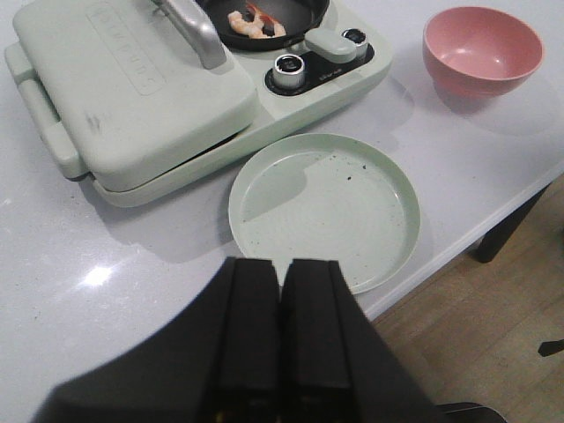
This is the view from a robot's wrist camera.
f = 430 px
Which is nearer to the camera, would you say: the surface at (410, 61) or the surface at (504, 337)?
That would be the surface at (410, 61).
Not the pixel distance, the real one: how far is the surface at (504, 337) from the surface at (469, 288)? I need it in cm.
The distance is about 14.8 centimeters.
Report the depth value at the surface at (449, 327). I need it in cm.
116.9 centimeters or so.
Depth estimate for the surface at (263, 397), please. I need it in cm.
It's about 7.1 centimeters away.
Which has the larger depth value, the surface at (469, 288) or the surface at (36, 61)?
It would be the surface at (469, 288).
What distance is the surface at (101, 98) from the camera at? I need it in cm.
Roughly 38.5 centimeters from the viewpoint.
